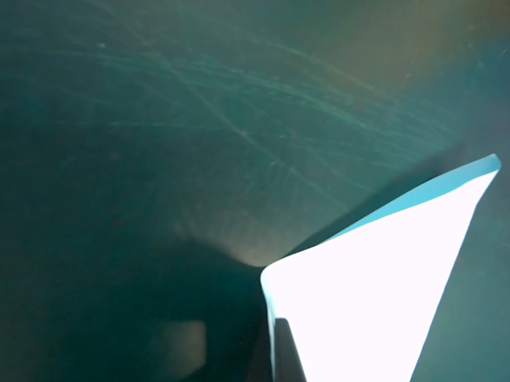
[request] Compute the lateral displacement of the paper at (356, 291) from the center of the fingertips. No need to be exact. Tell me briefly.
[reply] 4cm right, more or less.
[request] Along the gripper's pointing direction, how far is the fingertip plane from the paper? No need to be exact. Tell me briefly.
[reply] The paper: 2cm.
